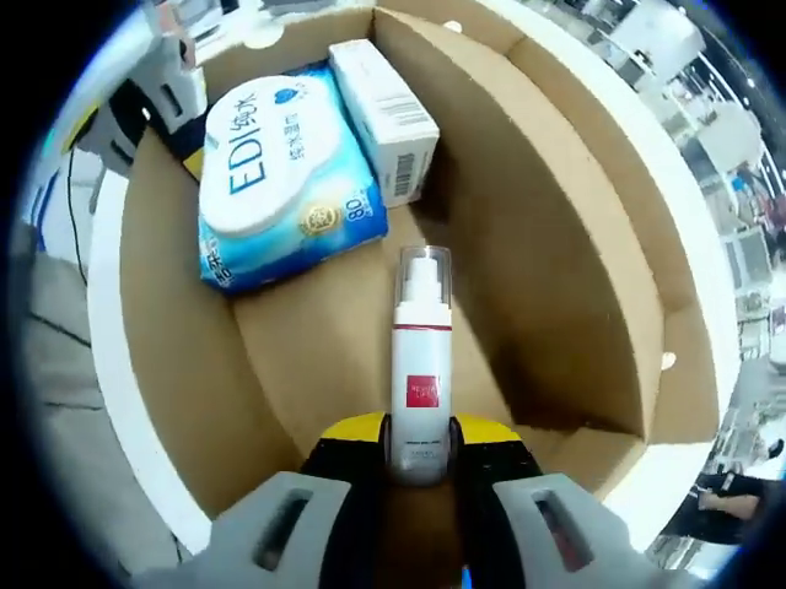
What would you say the width of the white pump bottle is? Use inches. Reply in plain English.

The white pump bottle: about 0.9 inches.

Say the depth of the white pump bottle. Use inches. Reply in plain English.

I'd say 3.8 inches.

What's the depth to the wipes pack? Use inches. Reply in plain English.

Its depth is about 3.4 inches.

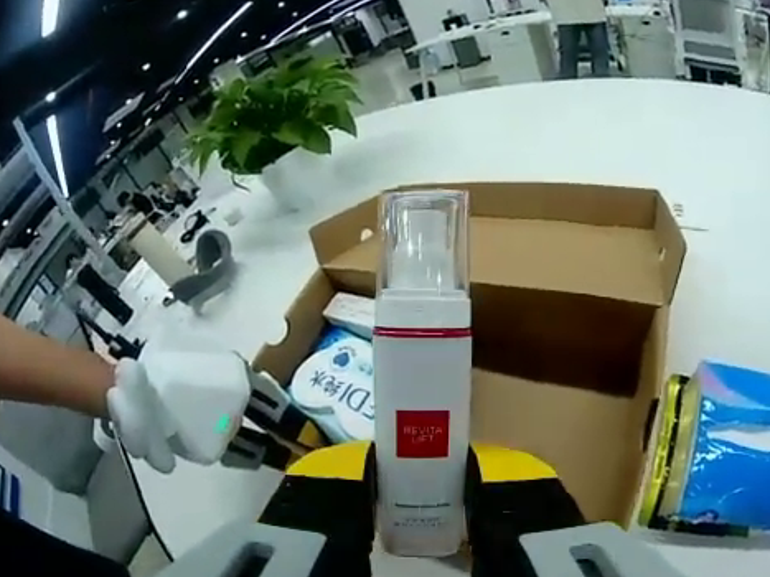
What would you say the width of the upright white pump bottle is? Use inches. Reply in plain English.

The upright white pump bottle: about 1.0 inches.

Say the depth of the box. Use inches. Reply in plain English.

I'd say 9.9 inches.

What's the depth to the upright white pump bottle? Use inches. Reply in plain English.

Its depth is about 3.6 inches.

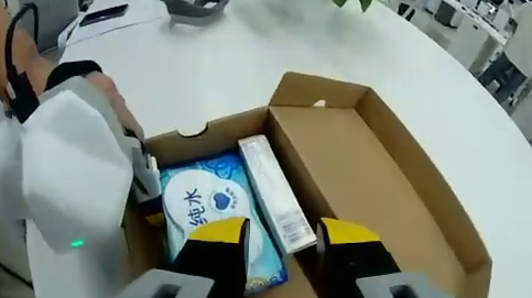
What would you say the width of the slim white carton is? Use inches. Reply in plain English.

The slim white carton: about 1.2 inches.

Say the depth of the open cardboard shoe box. Use inches. Reply in plain English.

I'd say 10.0 inches.

What's the depth to the slim white carton? Use inches. Reply in plain English.

Its depth is about 7.7 inches.

